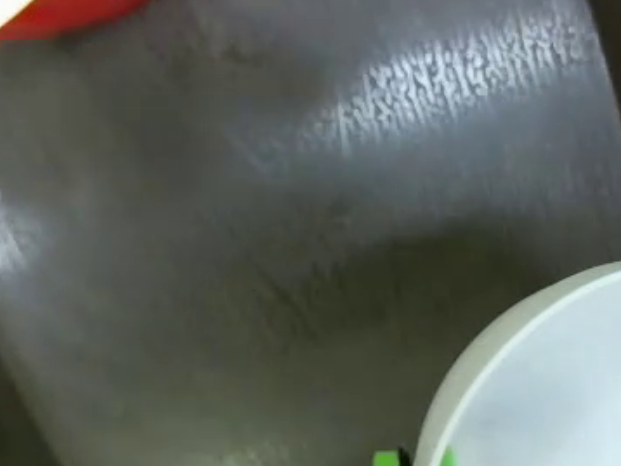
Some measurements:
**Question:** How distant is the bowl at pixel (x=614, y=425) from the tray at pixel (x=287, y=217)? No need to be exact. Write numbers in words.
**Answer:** five inches

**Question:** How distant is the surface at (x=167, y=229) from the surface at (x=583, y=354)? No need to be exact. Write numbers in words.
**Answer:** five inches

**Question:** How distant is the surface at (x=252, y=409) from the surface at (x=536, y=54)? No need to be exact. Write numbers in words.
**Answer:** six inches

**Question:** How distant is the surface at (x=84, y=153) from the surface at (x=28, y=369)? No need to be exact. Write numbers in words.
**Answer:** three inches

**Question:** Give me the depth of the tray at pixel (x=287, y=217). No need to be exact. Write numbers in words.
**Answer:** eight inches

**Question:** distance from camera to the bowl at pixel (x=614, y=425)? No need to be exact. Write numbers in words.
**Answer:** six inches

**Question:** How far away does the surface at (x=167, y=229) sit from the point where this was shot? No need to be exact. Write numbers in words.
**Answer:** eight inches

